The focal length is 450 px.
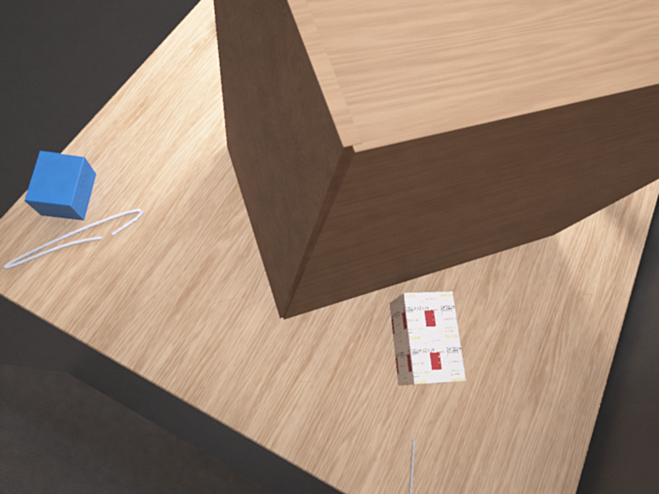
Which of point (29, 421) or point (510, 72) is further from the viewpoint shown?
point (29, 421)

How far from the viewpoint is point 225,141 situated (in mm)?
716

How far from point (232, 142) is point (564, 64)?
46.1 centimetres

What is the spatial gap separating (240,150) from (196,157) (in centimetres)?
16.6

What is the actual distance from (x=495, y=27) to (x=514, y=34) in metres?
0.011

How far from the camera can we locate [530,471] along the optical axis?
634 millimetres

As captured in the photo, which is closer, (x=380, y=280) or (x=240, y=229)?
(x=380, y=280)

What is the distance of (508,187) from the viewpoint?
1.165 ft

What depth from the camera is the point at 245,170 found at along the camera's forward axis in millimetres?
562

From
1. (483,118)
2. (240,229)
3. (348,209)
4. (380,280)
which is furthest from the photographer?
(240,229)

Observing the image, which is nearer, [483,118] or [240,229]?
[483,118]

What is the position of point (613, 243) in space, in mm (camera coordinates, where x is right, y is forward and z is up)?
(486, 776, 6)

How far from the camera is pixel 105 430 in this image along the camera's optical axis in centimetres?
79.1

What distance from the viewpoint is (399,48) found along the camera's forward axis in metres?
0.227

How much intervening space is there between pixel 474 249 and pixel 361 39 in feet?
1.426

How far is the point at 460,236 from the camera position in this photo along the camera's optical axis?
19.22 inches

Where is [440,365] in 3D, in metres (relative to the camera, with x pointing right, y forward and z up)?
(0.144, 0.589, -0.154)

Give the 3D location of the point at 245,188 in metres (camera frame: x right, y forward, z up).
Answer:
(-0.117, 0.627, 0.080)

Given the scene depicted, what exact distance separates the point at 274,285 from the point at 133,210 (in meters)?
0.242

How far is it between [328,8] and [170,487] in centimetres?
69.6

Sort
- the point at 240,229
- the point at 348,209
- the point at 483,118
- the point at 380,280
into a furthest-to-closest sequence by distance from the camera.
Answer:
the point at 240,229 → the point at 380,280 → the point at 348,209 → the point at 483,118

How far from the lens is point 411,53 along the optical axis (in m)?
0.227

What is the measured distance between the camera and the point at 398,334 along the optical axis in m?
0.638
